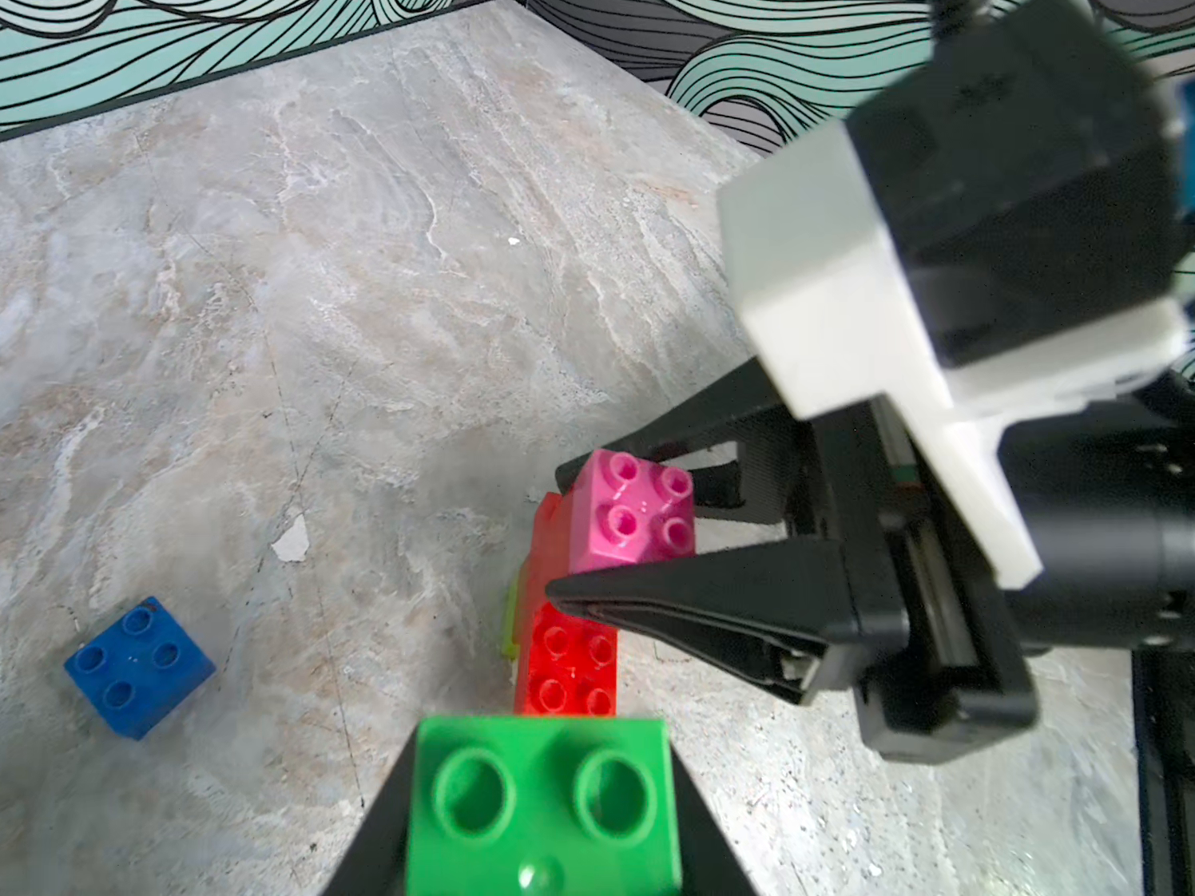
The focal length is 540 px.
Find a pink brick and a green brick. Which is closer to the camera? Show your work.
Pink brick: at (631, 509), depth ~ 14.9 cm
Green brick: at (545, 801), depth ~ 6.2 cm
Depths: 6.2 < 14.9
Closer to the camera: green brick
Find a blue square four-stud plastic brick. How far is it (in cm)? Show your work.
Location: (140, 665)
Edge pixels: (105, 631), (173, 708)
Size in pixels = sqrt((173 - 105)**2 + (708 - 631)**2) = 103 px
Actual size ~ 3.6 cm
Distance = focal length * actual size / size in pixels = 540 * 3.6 / 103 = 18.9 cm
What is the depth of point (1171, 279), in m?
0.060
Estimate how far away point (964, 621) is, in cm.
11.1
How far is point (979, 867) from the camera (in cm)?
23.4
